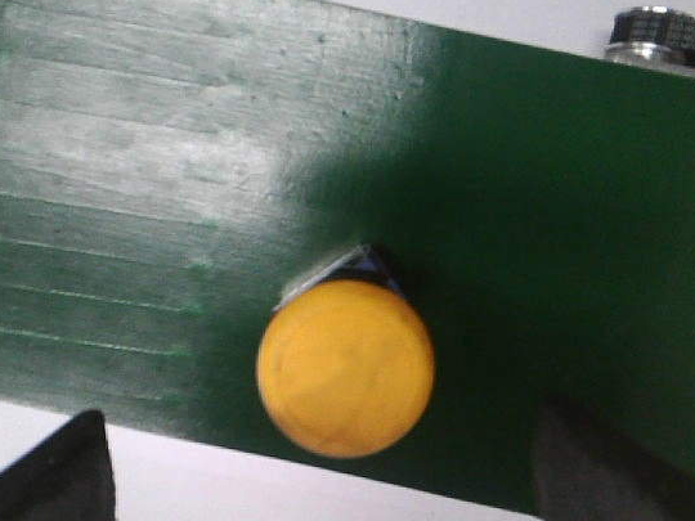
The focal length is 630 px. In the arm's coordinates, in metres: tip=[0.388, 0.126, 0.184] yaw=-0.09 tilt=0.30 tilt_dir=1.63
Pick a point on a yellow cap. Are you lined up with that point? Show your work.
Yellow cap: pixel (346, 367)
Spot straight below the gripper: (336, 428)
Gap right in the image ~ 0.002 m
Gap up in the image ~ 0.013 m
Image right, in the arm's axes = (cos(yaw), sin(yaw)) = (cos(-0.09), sin(-0.09)) = (0.996, -0.090)
Image up, in the arm's axes = (-sin(yaw), cos(yaw)) = (0.090, 0.996)
Move = gap right * image right + gap up * image up = 0.002 * (0.996, -0.090) + 0.013 * (0.090, 0.996) = (0.003, 0.013) m
New position = tip + move = (0.388, 0.126) + (0.003, 0.013) = (0.391, 0.139) m
Length of the move = sqrt(0.003**2 + 0.013**2) = 0.013 m
Lined up (within 0.02 m)? 0.013 < 0.02, so yes
